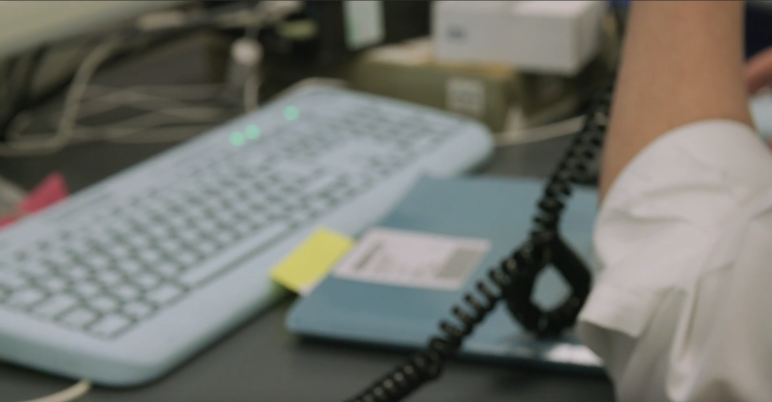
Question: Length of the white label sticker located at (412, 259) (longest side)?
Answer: Approximately 106 millimeters.

